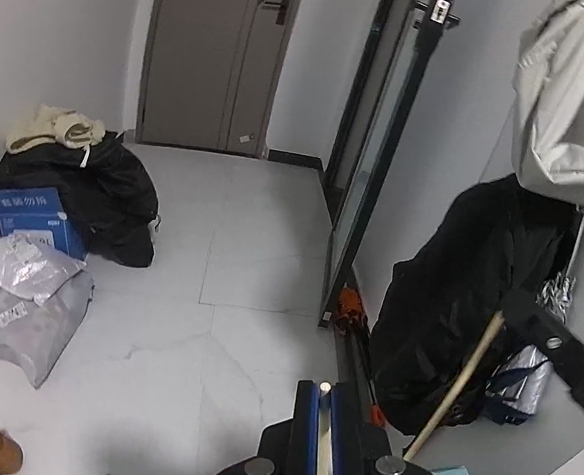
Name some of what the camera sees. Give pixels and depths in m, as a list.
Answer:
- hanging black coat (449, 302): 0.454 m
- floor (201, 284): 1.258 m

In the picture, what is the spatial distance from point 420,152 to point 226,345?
2.541 ft

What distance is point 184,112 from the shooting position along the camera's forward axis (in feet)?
7.431

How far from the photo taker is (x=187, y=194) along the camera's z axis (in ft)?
5.908

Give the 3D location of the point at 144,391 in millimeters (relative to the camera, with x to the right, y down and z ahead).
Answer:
(-388, 376, 847)

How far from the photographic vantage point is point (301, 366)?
103.3 cm

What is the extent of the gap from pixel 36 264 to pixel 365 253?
1077mm

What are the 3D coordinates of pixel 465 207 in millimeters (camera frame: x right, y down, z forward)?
(261, -53, 528)

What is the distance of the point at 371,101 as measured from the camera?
5.703 ft

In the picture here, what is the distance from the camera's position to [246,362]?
3.304 feet

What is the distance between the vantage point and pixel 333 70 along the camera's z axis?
214.5 cm

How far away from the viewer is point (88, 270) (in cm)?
117.1

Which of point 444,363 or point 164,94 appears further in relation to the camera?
point 164,94

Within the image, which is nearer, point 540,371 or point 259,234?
point 540,371

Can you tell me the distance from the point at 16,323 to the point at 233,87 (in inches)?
73.16

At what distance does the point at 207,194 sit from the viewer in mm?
1838

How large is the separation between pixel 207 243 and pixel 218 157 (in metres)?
1.005

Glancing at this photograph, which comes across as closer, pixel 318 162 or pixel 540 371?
pixel 540 371
